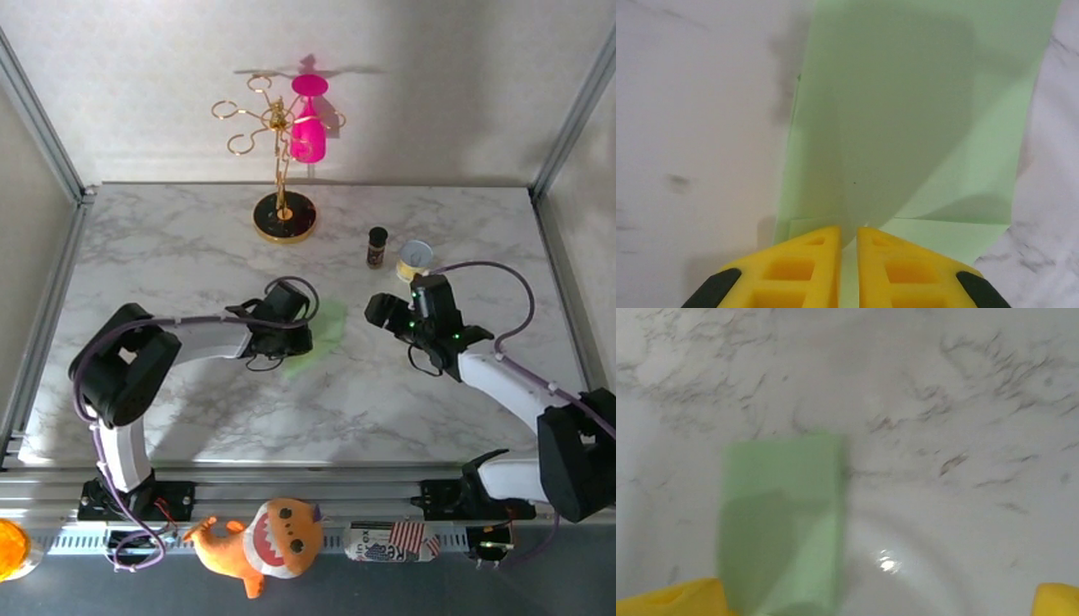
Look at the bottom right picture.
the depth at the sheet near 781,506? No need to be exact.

Approximately 24 centimeters.

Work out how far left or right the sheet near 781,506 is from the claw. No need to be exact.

6 centimeters to the left.

